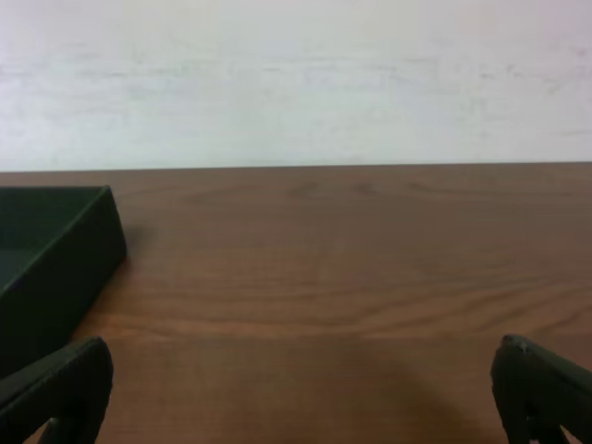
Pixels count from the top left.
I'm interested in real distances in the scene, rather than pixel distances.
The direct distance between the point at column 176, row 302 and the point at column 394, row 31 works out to 18 in.
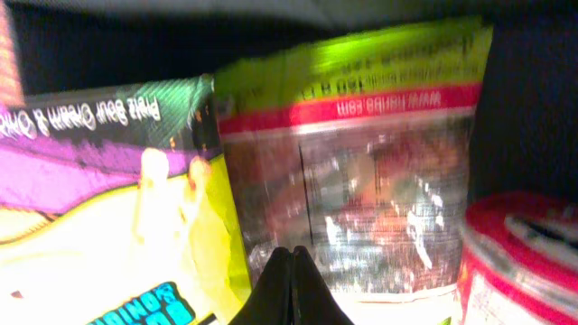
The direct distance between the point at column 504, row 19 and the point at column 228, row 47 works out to 4 in.
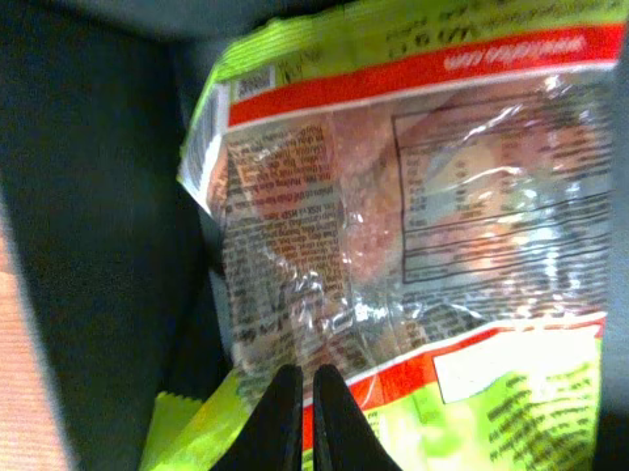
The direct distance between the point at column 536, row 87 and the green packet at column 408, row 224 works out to 2 in.
